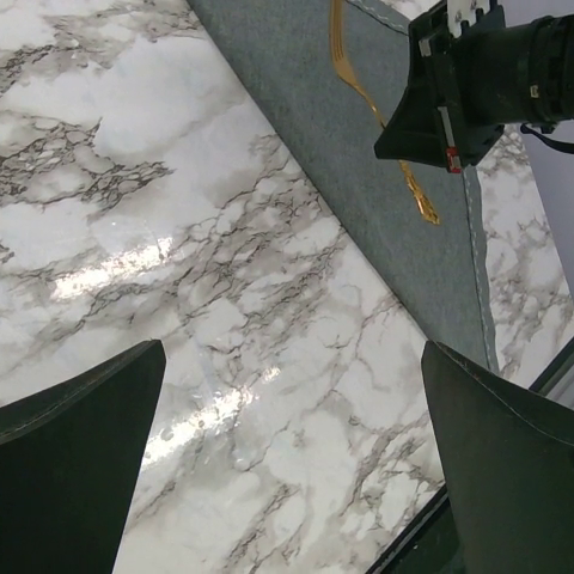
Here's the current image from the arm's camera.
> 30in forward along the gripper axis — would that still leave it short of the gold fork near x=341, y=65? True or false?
False
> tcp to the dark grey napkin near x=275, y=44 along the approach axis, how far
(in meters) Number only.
0.360
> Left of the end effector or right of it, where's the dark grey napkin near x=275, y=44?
left
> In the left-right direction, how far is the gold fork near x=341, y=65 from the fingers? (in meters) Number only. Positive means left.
-0.030
